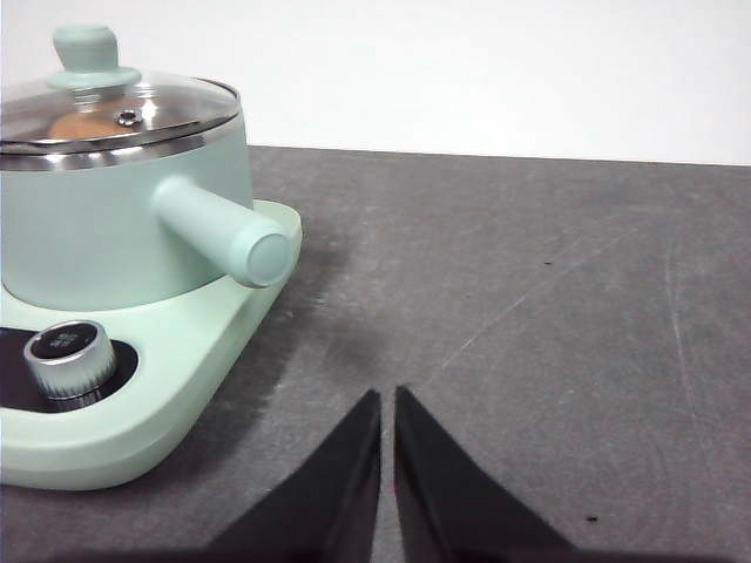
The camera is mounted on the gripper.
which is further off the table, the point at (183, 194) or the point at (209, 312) the point at (183, 194)
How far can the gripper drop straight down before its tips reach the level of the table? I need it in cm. roughly 13.0 cm
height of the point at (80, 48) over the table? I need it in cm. roughly 18.1 cm
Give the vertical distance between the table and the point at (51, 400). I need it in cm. roughly 5.8 cm
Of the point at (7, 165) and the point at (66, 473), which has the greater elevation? the point at (7, 165)
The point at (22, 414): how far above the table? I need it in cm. roughly 5.7 cm
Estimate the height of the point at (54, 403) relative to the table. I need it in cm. roughly 5.8 cm
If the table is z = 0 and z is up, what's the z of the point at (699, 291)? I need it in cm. roughly 0.0 cm
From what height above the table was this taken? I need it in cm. roughly 21.8 cm
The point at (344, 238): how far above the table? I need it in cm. roughly 0.0 cm
